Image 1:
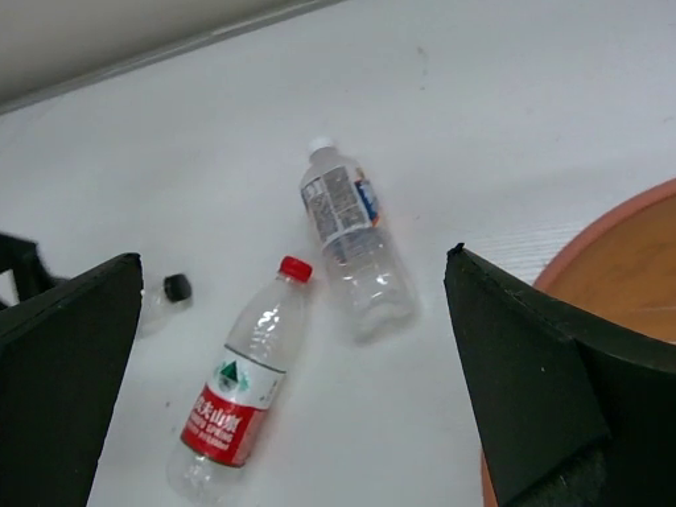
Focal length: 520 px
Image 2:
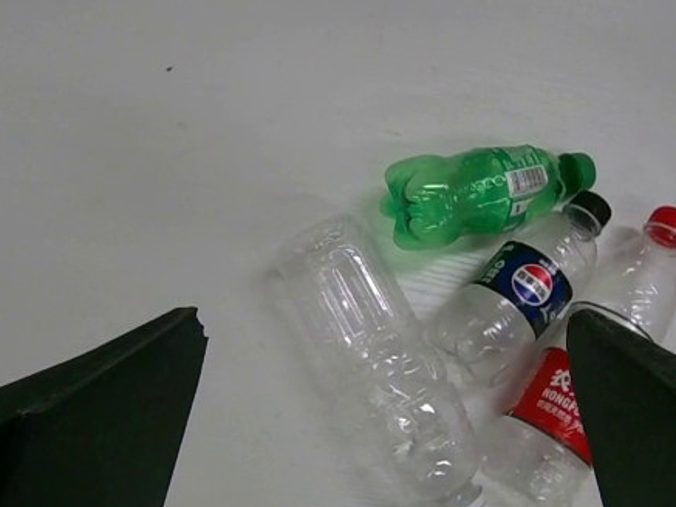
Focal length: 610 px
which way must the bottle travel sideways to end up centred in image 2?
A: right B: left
B
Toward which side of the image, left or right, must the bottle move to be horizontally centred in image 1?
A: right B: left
A
